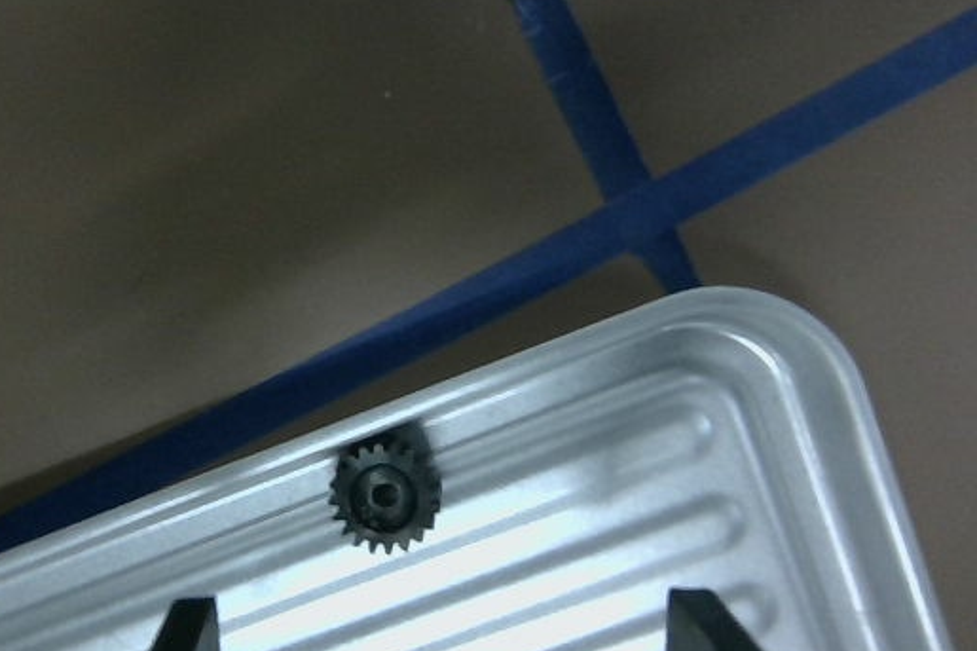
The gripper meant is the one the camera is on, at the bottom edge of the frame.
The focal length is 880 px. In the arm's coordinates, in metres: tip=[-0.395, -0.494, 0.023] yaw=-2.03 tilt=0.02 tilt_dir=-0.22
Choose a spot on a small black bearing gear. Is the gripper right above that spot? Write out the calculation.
Small black bearing gear: at (384, 498)
Going straight down, the gripper lands at: (431, 580)
Error right in the picture ~ -0.009 m
Error up in the picture ~ 0.020 m
Picture right, in the arm's axes = (cos(yaw), sin(yaw)) = (cos(-2.03), sin(-2.03)) = (-0.443, -0.896)
Picture up, in the arm's axes = (-sin(yaw), cos(yaw)) = (0.896, -0.443)
Move = error right * picture right + error up * picture up = -0.009 * (-0.443, -0.896) + 0.020 * (0.896, -0.443) = (0.022, -0.001) m
Goal = tip + move = (-0.395, -0.494) + (0.022, -0.001) = (-0.373, -0.495) m
Distance to move = sqrt(0.022**2 + (-0.001)**2) = 0.022 m
Lined up (within 0.02 m)? 0.022 >= 0.02, so no
